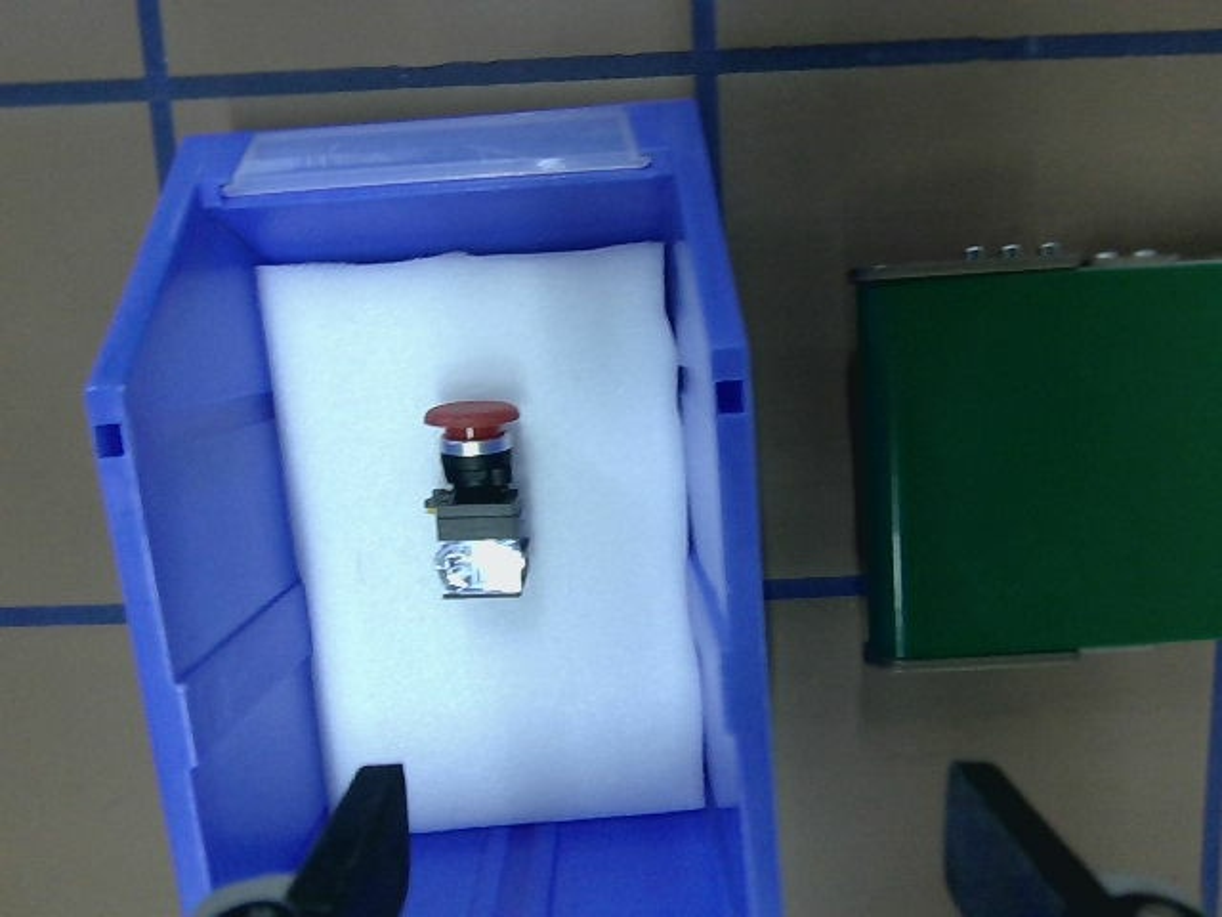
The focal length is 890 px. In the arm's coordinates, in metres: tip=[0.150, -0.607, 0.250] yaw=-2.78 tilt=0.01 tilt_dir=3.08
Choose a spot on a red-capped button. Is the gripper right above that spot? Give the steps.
Red-capped button: at (468, 421)
Spot straight below the gripper: (643, 535)
Offset right in the picture ≈ -0.069 m
Offset up in the picture ≈ 0.053 m
Picture right, in the arm's axes = (cos(yaw), sin(yaw)) = (cos(-2.78), sin(-2.78)) = (-0.935, -0.354)
Picture up, in the arm's axes = (-sin(yaw), cos(yaw)) = (0.354, -0.935)
Move = offset right · picture right + offset up · picture up = -0.069 · (-0.935, -0.354) + 0.053 · (0.354, -0.935) = (0.083, -0.025) m
Goal = tip + move = (0.150, -0.607) + (0.083, -0.025) = (0.233, -0.632) m
Distance to move = √(0.083² + (-0.025)²) = 0.087 m
Lined up (within 0.02 m)? 0.087 ≥ 0.02, so no
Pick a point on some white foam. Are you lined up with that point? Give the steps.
White foam: at (545, 705)
Spot straight below the gripper: (643, 535)
Offset right in the picture ≈ -0.046 m
Offset up in the picture ≈ -0.076 m
Picture right, in the arm's axes = (cos(yaw), sin(yaw)) = (cos(-2.78), sin(-2.78)) = (-0.935, -0.354)
Picture up, in the arm's axes = (-sin(yaw), cos(yaw)) = (0.354, -0.935)
Move = offset right · picture right + offset up · picture up = -0.046 · (-0.935, -0.354) + (-0.076) · (0.354, -0.935) = (0.016, 0.087) m
Goal = tip + move = (0.150, -0.607) + (0.016, 0.087) = (0.166, -0.520) m
Distance to move = √(0.016² + 0.087²) = 0.088 m
Lined up (within 0.02 m)? 0.088 ≥ 0.02, so no
